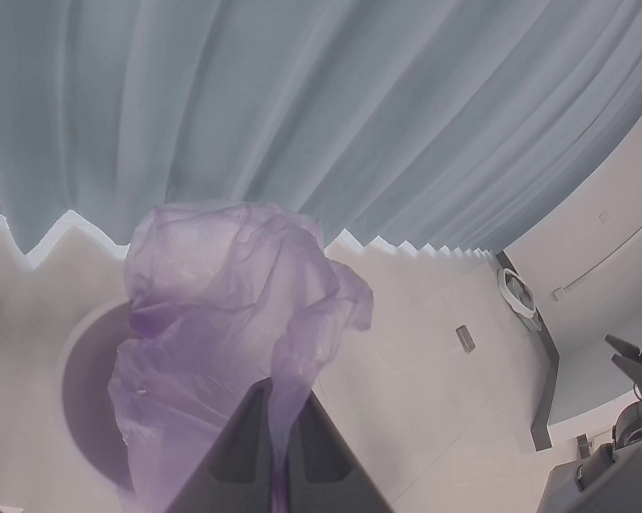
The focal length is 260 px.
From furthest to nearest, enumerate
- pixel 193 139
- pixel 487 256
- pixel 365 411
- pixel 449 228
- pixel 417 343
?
pixel 487 256
pixel 449 228
pixel 417 343
pixel 365 411
pixel 193 139

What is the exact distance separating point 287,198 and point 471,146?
0.534m

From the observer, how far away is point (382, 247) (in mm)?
1070

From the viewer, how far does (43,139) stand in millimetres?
237

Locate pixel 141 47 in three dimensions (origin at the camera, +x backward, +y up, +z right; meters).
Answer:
(-0.191, 0.233, -0.187)

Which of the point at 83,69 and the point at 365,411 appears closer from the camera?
the point at 83,69

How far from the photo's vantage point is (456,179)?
0.835 m

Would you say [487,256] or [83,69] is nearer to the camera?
[83,69]

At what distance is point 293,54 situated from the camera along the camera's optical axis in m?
0.282

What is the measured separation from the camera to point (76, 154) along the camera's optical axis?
0.915 feet

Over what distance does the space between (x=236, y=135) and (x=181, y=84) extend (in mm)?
118

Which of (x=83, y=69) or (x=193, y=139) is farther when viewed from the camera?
(x=193, y=139)

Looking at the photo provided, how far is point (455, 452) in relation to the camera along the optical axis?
2.260 feet

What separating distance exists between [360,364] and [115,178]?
68.4cm

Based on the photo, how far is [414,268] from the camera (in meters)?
1.133

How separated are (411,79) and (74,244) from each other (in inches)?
31.37

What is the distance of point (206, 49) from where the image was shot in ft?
0.938

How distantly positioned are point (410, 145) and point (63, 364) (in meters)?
0.694

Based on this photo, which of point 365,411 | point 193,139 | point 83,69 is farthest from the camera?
point 365,411

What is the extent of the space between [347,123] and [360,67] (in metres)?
0.100

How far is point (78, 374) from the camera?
172 millimetres

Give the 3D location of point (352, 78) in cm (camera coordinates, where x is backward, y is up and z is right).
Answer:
(-38.5, 29.3, 6.3)

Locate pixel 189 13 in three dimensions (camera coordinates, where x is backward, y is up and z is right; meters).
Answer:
(-0.219, 0.304, -0.149)
